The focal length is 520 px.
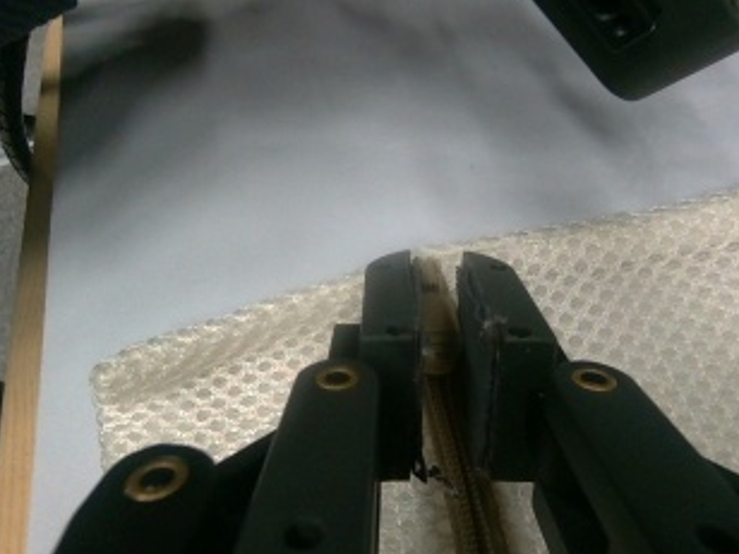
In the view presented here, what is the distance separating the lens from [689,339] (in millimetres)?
105

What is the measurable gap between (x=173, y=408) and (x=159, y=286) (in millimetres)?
42

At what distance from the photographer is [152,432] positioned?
10.1cm

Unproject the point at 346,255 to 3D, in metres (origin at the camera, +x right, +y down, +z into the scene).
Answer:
(-0.006, -0.005, 0.130)

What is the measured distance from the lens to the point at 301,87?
159 mm

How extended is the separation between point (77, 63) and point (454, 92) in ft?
0.44

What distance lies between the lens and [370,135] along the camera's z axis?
0.480 ft

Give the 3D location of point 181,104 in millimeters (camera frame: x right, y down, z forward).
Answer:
(-59, -55, 165)

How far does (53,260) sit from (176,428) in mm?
76

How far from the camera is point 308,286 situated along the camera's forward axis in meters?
0.13

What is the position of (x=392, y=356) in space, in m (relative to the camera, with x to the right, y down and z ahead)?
(0.003, 0.011, 0.070)

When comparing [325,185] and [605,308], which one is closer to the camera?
[605,308]

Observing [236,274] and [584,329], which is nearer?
[584,329]

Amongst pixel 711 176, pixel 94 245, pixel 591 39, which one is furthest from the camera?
pixel 94 245

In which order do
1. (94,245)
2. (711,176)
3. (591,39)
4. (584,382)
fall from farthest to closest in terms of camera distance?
(94,245)
(711,176)
(591,39)
(584,382)

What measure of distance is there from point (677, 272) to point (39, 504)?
149mm

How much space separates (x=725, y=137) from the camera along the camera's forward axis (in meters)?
0.13

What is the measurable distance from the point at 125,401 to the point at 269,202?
0.06m

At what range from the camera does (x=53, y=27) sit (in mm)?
196

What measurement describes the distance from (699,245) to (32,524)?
15.9cm

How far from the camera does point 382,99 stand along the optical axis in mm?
152

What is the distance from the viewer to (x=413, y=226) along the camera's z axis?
0.429ft

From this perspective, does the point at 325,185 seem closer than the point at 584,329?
No
